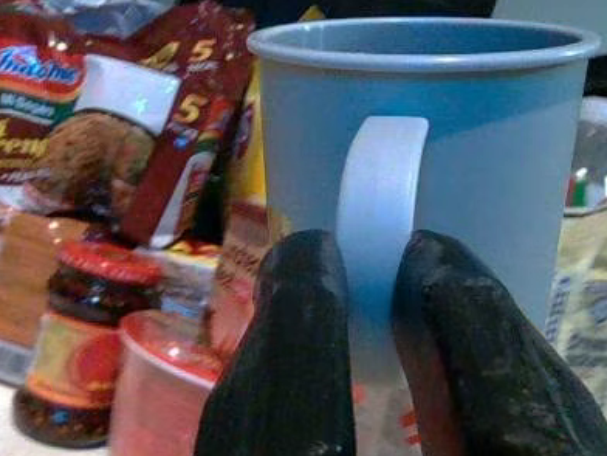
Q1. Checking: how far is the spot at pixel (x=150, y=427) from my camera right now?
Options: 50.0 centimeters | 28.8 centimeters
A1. 28.8 centimeters

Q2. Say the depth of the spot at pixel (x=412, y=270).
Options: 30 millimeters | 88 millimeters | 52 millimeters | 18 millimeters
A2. 88 millimeters

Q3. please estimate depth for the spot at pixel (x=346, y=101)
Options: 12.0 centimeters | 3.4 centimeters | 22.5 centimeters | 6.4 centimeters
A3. 12.0 centimeters

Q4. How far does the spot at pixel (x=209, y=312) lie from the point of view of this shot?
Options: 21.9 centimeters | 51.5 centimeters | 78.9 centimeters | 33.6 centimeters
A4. 33.6 centimeters

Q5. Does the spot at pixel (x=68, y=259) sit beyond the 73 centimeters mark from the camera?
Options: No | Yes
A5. No

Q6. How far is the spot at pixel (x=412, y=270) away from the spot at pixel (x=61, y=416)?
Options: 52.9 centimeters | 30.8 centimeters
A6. 30.8 centimeters

